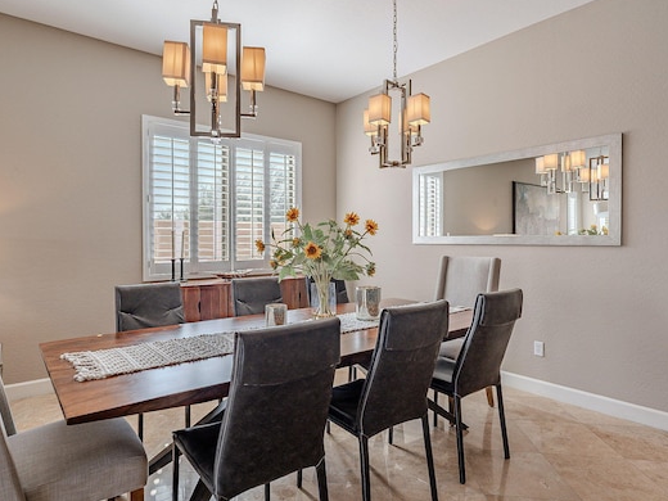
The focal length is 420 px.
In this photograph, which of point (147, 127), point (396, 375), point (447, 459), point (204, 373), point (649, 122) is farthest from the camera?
point (147, 127)

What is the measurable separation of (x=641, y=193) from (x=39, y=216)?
4.36 metres

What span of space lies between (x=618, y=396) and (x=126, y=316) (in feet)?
10.8

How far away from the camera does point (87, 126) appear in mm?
3333

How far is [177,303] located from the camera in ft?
8.30

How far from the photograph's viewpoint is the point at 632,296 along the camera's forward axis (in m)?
2.99

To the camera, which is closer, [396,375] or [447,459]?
[396,375]

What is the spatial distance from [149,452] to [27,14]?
3.25 meters

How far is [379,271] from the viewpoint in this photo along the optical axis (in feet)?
15.6

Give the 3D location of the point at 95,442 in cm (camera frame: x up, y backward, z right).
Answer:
(-70, -148, -87)

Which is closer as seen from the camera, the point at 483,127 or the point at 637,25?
the point at 637,25

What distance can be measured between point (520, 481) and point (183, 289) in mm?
2656

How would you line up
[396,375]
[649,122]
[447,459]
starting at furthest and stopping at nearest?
[649,122]
[447,459]
[396,375]

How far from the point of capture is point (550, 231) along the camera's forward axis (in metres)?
3.39

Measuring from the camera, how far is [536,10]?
3233 mm

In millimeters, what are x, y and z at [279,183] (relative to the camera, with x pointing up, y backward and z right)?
(763, -4694, -626)

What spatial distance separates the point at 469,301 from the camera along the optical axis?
3187 mm

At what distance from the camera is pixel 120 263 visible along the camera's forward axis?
3.52 meters

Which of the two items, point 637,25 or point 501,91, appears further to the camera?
point 501,91

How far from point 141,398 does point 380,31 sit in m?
3.25

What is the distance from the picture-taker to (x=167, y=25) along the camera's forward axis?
3.19 meters

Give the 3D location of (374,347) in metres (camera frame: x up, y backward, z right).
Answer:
(-0.43, -1.87, 0.17)

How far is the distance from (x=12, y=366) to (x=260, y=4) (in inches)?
129
